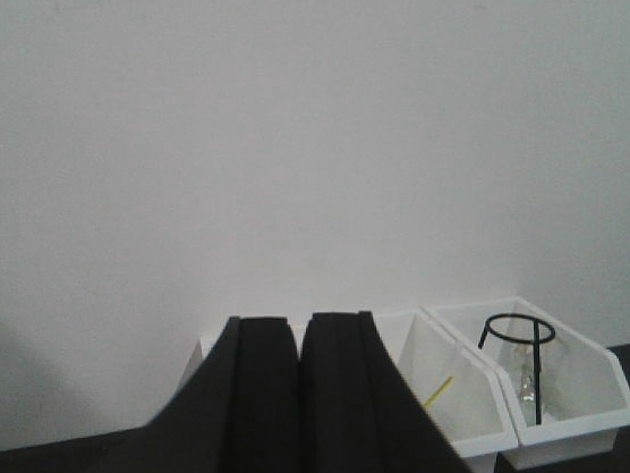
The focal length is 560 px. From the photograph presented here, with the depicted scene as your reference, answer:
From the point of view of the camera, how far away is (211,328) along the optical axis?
72.7 cm

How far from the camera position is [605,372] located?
68.3 cm

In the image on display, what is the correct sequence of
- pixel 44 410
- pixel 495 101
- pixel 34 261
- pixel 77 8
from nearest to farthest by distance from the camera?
pixel 77 8, pixel 34 261, pixel 44 410, pixel 495 101

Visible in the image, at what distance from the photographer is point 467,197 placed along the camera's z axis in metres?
0.784

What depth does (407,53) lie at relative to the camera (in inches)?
27.75

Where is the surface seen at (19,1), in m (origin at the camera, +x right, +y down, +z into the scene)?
(-0.311, -0.247, 0.574)

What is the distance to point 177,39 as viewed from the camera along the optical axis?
62.5 centimetres

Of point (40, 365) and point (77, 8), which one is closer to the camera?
point (77, 8)

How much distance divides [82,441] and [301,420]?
0.719 m

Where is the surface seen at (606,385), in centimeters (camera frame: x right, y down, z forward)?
(34.4, 17.5, 68.2)

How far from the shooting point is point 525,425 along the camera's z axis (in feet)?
2.029

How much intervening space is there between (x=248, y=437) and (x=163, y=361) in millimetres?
676

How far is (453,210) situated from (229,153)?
12.72 inches

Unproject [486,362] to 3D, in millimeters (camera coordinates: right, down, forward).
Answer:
(198, 145, 660)

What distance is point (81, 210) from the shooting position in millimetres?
643

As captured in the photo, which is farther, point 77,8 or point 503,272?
point 503,272

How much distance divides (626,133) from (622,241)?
16.7 centimetres

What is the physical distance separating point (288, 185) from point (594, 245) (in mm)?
491

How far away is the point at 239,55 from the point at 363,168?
0.212 metres

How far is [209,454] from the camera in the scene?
0.073 m

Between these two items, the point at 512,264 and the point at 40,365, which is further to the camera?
the point at 512,264

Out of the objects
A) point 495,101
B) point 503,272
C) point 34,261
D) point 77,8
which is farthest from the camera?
point 503,272

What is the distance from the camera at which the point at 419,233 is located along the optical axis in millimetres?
779
